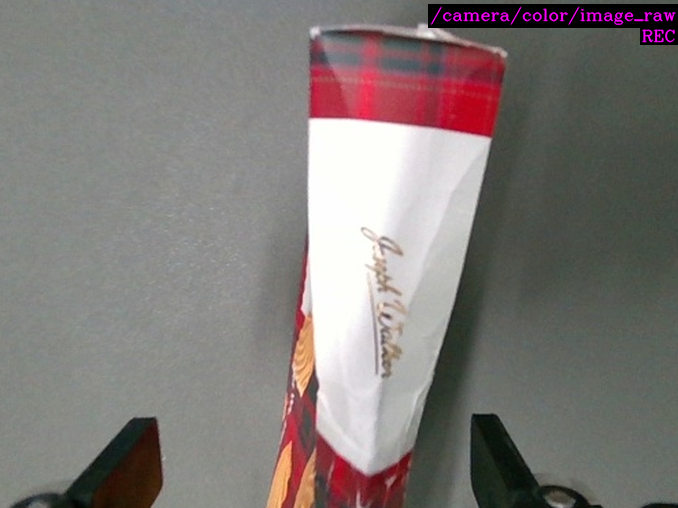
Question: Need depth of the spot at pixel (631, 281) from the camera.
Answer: 21.9 centimeters.

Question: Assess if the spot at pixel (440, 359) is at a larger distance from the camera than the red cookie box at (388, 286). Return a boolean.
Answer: True

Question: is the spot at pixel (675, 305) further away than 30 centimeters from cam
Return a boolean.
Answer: False

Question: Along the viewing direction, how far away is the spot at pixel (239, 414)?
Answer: 23.8 centimeters.

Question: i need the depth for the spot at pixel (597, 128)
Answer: 20.7 centimeters.

